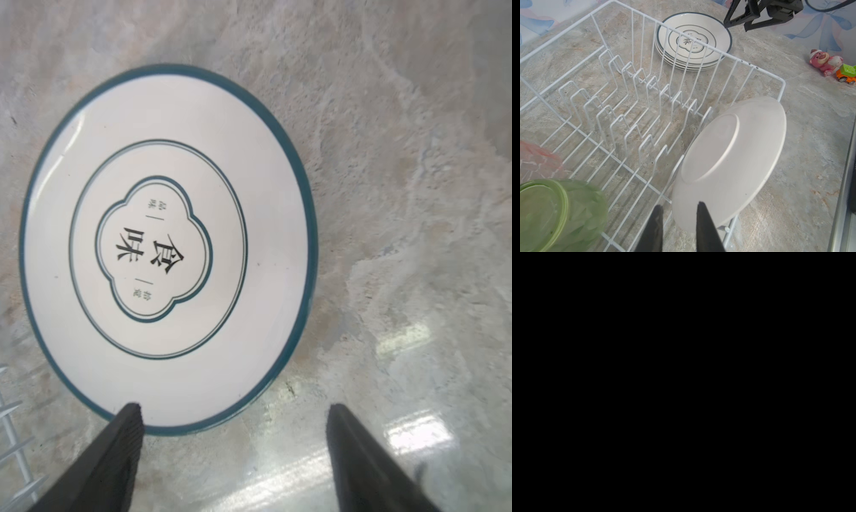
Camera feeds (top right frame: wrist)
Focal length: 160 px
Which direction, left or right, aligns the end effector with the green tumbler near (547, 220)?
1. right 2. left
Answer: 2
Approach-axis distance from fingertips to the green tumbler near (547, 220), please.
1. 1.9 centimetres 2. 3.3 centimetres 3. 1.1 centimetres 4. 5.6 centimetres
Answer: 2
